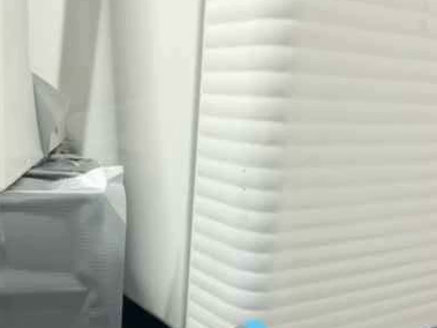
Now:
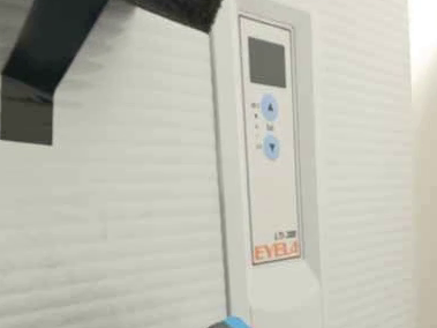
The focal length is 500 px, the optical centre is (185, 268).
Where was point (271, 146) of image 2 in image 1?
out of view
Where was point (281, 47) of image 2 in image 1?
out of view
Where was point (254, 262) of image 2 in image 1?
out of view
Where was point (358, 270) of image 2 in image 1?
out of view
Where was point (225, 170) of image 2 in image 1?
out of view
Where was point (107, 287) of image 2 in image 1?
out of view
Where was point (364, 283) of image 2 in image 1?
out of view
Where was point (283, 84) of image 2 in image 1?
out of view
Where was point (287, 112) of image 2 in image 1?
out of view
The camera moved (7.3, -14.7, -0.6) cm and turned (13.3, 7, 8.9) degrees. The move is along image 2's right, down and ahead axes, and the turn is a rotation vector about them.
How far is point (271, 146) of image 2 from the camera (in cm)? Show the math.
Same point in image 1: out of view, so can't triangulate
Depth ≈ 23.6 cm
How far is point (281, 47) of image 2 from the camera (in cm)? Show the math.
Same point in image 1: out of view, so can't triangulate
Depth ≈ 23.6 cm
